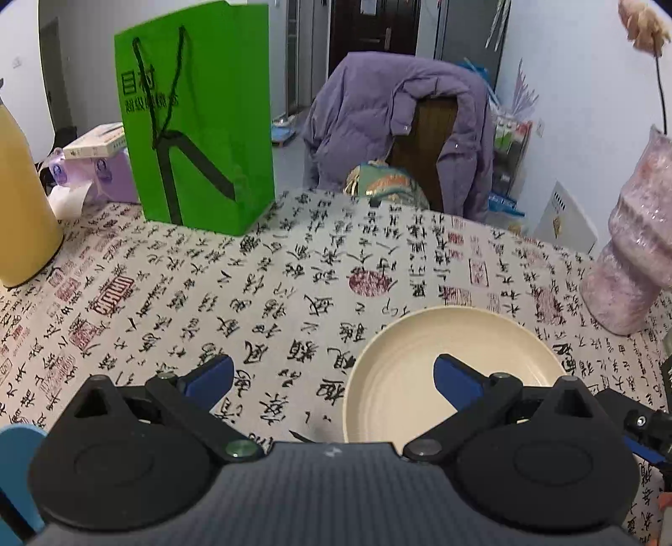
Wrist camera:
In this image, point (111,334) is behind point (150,389) by roughly 183 mm.
The Euclidean distance from point (111,334) to point (467,117) measures 955 mm.
The distance from point (250,370) to point (491,94) is 2153 mm.
Point (286,358) and point (150,389) are 188 mm apart.
Of point (286,358) and point (467,117), the one sitting further away is point (467,117).
